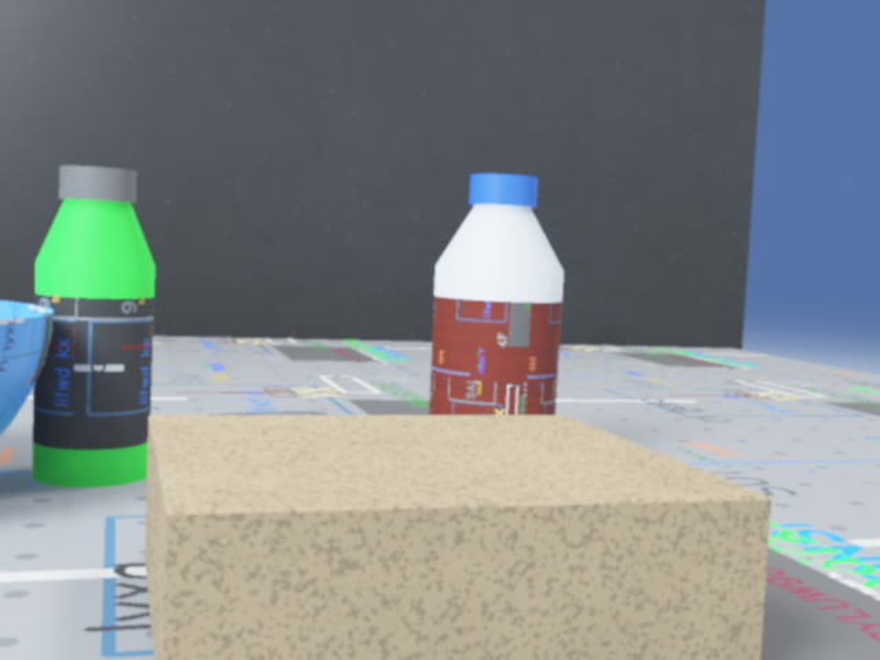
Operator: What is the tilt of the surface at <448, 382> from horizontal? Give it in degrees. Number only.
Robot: 90
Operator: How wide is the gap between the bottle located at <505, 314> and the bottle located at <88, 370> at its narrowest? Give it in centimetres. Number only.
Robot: 12.2
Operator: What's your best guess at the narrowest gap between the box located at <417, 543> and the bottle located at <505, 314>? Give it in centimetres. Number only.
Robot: 9.0
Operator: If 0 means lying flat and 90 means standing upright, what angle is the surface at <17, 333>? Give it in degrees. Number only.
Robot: 86
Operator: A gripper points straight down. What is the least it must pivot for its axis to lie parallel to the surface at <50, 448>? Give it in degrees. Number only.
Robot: 1
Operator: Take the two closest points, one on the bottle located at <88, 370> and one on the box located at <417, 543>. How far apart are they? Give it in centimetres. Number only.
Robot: 10.4
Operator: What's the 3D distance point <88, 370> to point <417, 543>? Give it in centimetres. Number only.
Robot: 23.7
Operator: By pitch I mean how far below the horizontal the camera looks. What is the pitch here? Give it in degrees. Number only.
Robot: 4
